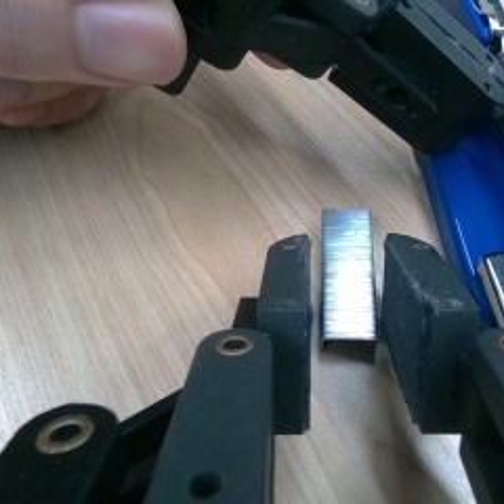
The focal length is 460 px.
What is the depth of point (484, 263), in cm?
10.2
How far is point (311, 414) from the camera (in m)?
0.100
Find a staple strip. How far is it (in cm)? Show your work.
Location: (347, 276)
Edge pixels: (348, 208), (348, 339)
Size in the image = 339 − 208 = 131 px
Actual size ≈ 2.9 cm
Distance = focal length × actual size ÷ size in the image = 460 × 2.9 ÷ 131 = 10.2 cm
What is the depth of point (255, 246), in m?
0.123
